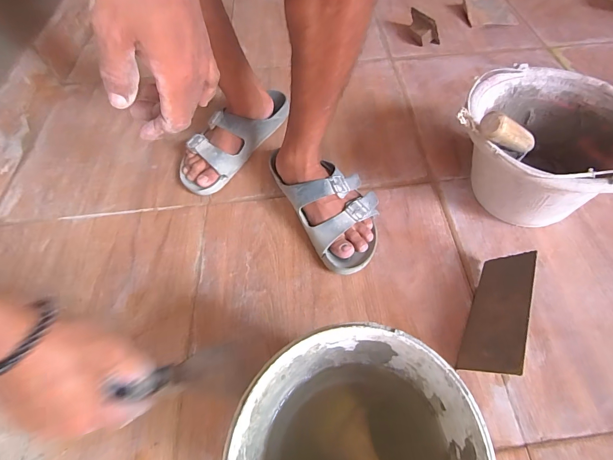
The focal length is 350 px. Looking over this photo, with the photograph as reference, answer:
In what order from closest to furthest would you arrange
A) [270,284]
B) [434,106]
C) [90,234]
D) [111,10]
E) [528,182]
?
[111,10], [528,182], [270,284], [90,234], [434,106]

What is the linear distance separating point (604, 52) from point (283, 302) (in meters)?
0.954

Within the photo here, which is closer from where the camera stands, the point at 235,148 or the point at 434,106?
the point at 235,148

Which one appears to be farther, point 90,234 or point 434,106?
point 434,106

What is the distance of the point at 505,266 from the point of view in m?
0.460

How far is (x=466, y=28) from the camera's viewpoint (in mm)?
864

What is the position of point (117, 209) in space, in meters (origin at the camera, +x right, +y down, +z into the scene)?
(-0.314, -0.036, 0.625)

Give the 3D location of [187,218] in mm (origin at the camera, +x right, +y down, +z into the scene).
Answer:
(-194, -20, 604)

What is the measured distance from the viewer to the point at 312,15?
0.370 m

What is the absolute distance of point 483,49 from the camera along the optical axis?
2.623 feet

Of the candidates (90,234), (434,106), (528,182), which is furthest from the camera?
(434,106)

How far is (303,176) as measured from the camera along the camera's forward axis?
536mm

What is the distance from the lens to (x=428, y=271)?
50.3 centimetres

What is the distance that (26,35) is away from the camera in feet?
2.346

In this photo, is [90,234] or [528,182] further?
[90,234]

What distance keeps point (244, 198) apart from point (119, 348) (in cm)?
35.5

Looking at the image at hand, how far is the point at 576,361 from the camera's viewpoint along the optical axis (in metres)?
0.416

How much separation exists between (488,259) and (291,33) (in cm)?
41.3

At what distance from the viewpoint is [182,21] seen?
0.814 ft

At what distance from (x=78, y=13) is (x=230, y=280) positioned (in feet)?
2.793

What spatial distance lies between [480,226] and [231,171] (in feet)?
1.420

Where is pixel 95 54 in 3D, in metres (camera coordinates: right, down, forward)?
(-0.520, -0.439, 0.918)

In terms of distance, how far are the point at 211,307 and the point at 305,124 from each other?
0.288m
